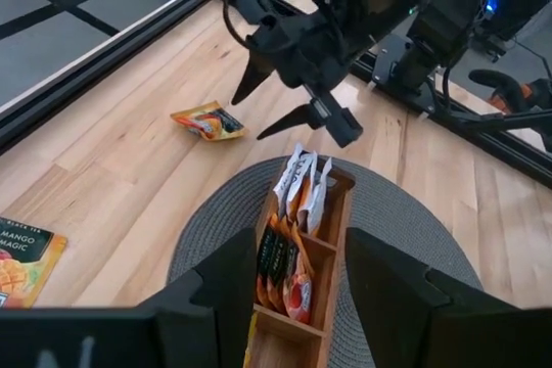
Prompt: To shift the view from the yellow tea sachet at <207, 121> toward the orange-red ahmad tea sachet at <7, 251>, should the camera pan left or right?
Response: left

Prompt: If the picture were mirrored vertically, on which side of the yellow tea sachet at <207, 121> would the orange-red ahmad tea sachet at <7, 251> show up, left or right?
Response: left

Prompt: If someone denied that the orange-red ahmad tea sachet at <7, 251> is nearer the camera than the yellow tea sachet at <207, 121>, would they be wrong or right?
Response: wrong

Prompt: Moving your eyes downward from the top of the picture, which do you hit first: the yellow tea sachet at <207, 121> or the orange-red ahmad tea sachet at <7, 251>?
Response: the yellow tea sachet

